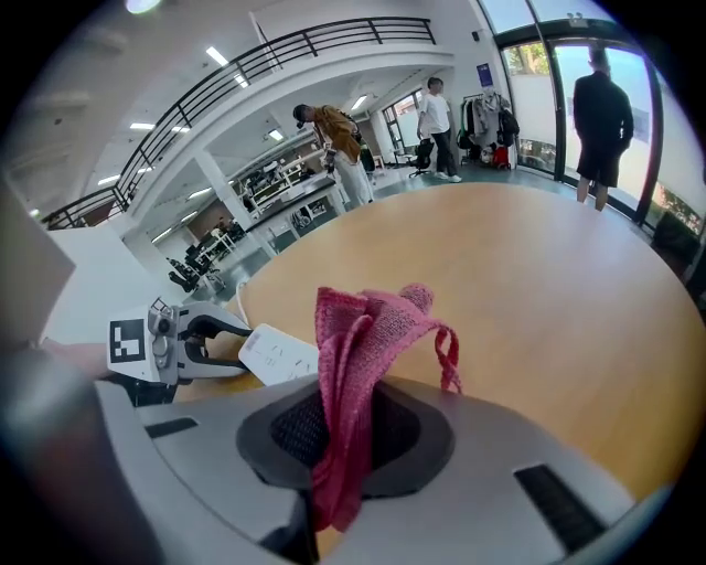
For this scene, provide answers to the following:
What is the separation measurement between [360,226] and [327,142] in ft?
6.075

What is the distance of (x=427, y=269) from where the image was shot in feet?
0.684

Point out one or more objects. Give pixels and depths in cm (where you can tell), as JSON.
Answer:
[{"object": "cloth", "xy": [353, 365]}, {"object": "strip", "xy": [277, 356], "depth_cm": 17.5}]

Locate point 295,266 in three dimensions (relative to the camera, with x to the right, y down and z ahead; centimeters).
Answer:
(-12.0, -5.1, 36.2)

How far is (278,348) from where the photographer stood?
0.183 meters

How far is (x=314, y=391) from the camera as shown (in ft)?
0.255

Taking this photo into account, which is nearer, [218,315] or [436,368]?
[436,368]

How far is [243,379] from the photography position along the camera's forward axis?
0.644ft

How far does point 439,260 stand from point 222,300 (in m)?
3.095

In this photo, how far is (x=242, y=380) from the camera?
7.70 inches

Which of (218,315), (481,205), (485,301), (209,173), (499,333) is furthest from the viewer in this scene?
(209,173)

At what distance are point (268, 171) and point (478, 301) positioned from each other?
3359mm

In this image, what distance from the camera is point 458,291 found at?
16.8 centimetres

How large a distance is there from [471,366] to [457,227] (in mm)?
226

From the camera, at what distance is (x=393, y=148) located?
3.938 metres

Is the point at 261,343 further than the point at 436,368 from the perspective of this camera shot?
Yes

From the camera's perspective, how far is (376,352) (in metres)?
0.087

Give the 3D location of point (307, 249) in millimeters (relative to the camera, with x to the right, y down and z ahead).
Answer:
(-102, -97, 398)
